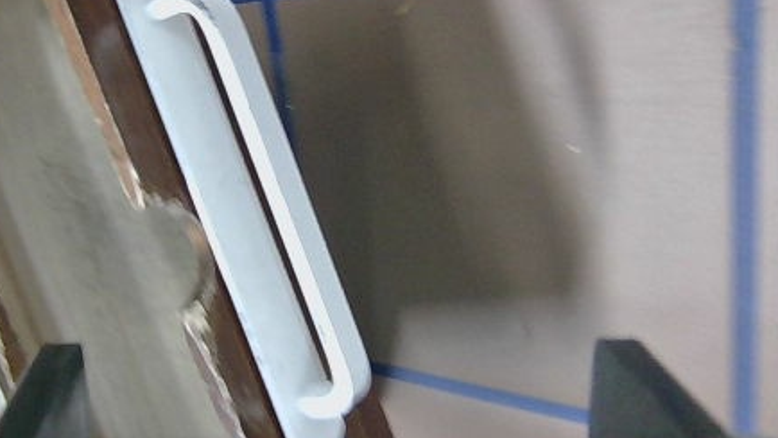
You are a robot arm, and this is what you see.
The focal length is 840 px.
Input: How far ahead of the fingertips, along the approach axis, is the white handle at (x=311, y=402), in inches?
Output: 4.9 in in the pointing direction.
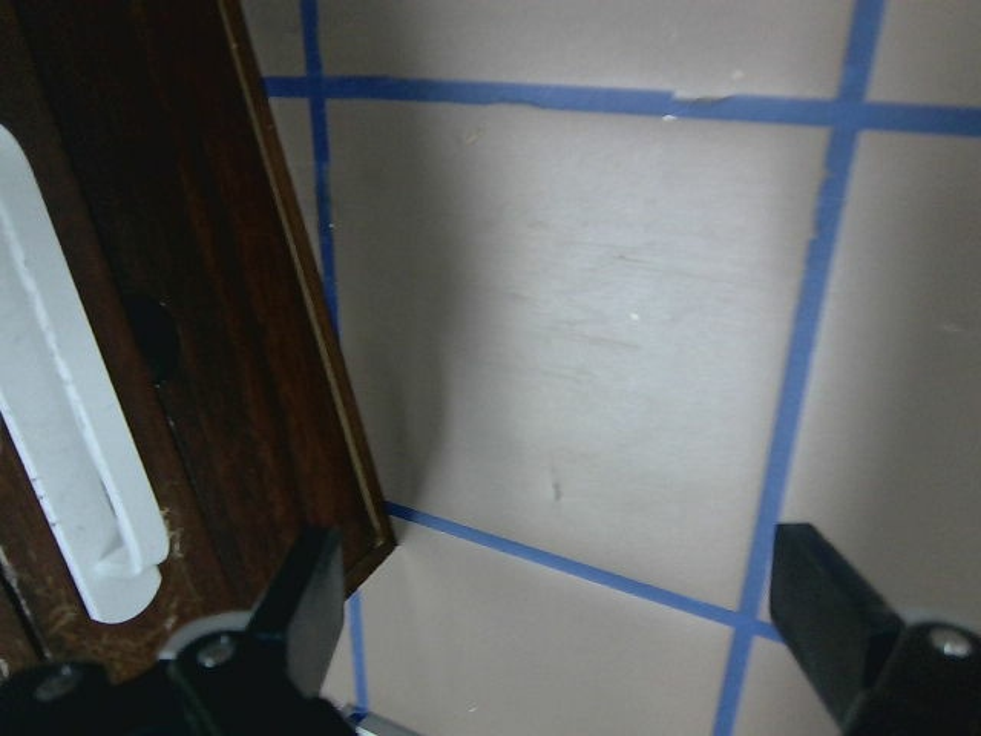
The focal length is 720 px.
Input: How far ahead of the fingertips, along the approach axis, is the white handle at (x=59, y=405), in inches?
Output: 3.4 in in the pointing direction.
